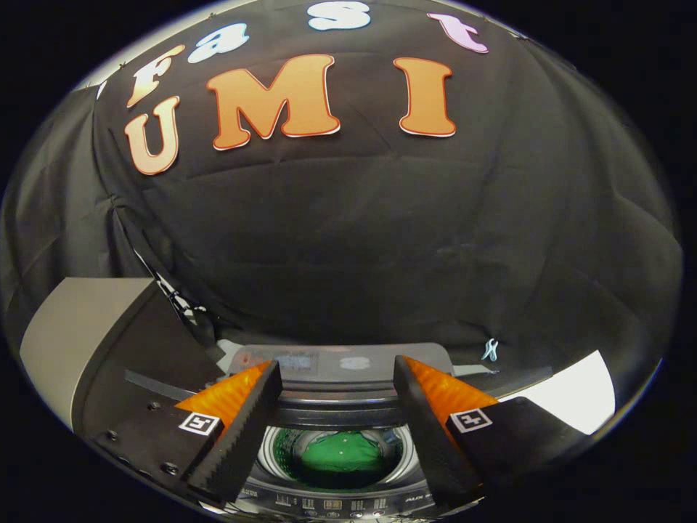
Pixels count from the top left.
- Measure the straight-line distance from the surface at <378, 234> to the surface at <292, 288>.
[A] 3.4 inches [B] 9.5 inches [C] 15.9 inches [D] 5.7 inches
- [C] 15.9 inches
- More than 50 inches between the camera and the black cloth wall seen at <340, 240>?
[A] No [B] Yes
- [A] No
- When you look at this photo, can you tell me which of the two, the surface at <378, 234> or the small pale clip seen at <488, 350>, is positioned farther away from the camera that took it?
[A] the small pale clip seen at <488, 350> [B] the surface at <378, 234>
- [A] the small pale clip seen at <488, 350>
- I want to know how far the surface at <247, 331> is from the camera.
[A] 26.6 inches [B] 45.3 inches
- [B] 45.3 inches
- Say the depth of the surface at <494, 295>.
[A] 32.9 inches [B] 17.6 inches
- [A] 32.9 inches
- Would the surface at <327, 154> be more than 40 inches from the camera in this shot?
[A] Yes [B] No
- [B] No
